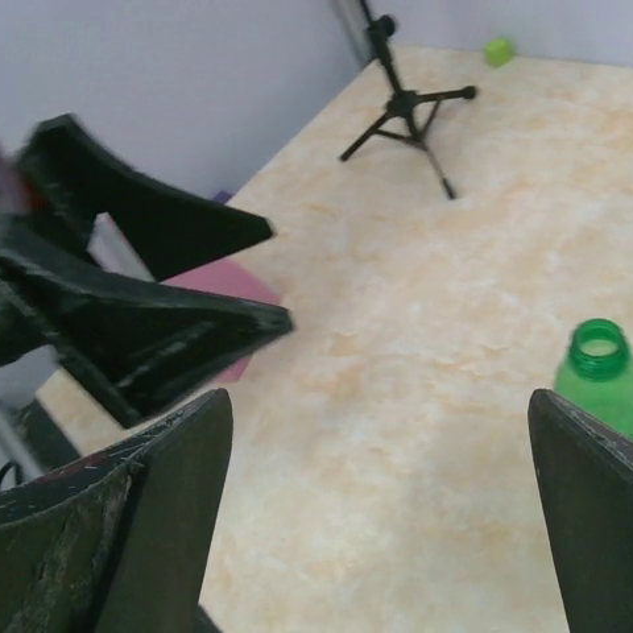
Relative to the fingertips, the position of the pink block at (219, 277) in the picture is higher.
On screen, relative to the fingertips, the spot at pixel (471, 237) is higher.
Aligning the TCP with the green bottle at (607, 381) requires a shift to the right.
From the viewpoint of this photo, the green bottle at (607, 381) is 295 millimetres away.
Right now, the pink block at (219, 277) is 439 millimetres from the gripper tips.
